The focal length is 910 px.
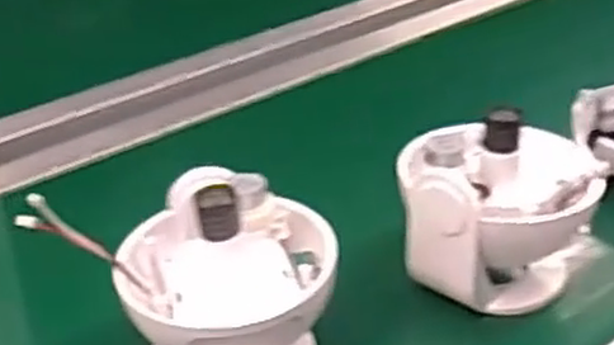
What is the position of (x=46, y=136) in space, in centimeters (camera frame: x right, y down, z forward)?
(-22.4, -3.1, 76.8)

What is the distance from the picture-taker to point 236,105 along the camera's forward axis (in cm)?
86.0

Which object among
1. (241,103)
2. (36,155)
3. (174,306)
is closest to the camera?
(174,306)

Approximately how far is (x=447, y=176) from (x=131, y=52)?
3.654 ft

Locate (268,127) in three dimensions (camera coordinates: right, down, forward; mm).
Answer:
(-37, -43, 871)

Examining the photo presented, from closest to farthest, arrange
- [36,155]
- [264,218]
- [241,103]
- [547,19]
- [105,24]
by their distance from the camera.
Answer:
[264,218] < [36,155] < [241,103] < [547,19] < [105,24]

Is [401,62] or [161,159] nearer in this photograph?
[161,159]

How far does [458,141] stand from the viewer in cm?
54.8

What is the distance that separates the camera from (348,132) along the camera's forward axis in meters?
0.900

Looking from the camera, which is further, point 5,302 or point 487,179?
point 5,302

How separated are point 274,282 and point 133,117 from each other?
385mm

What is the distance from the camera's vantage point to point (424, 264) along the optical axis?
1.800 ft

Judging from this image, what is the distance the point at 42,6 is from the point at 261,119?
0.676 m

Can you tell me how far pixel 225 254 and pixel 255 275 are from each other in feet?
0.074

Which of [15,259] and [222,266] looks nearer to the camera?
[222,266]

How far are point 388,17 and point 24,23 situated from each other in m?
0.629

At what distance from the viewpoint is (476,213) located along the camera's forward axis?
51.5 centimetres

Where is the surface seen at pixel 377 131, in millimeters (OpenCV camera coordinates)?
(70, -41, 913)

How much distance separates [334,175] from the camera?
89.3cm

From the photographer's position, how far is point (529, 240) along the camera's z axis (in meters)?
0.527

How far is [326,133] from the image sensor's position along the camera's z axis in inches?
35.06

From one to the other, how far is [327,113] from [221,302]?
445 mm

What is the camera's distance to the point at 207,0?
1.637 metres
